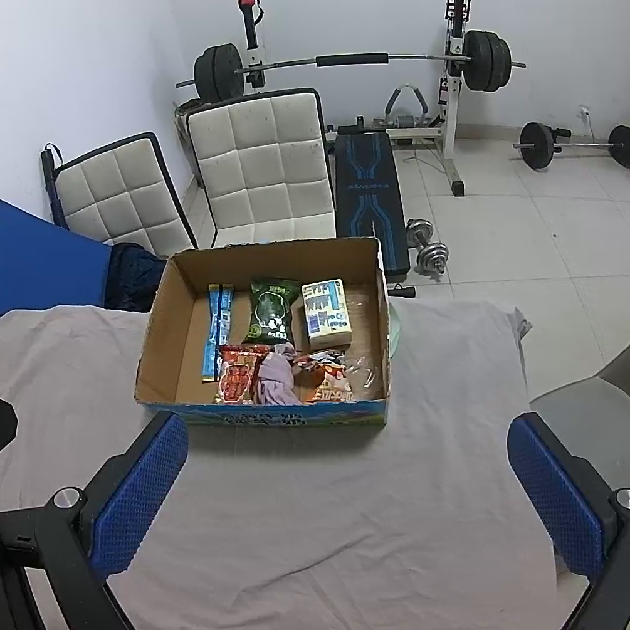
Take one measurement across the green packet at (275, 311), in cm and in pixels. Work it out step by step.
Physical span ≈ 6.3 cm
Opposite edges: (251, 309), (292, 314)
Apparent span = sqrt((292 - 251)^2 + (314 - 309)^2) = 41 px
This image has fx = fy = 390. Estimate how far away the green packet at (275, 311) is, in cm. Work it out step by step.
Distance = focal length * physical span / apparent span = 390 * 6.3 / 41 = 59.9 cm
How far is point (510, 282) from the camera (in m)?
1.517
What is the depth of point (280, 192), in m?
1.143
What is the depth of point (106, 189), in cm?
95.1
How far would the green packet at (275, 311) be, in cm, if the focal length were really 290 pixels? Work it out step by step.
Distance = focal length * physical span / apparent span = 290 * 6.3 / 41 = 44.6 cm
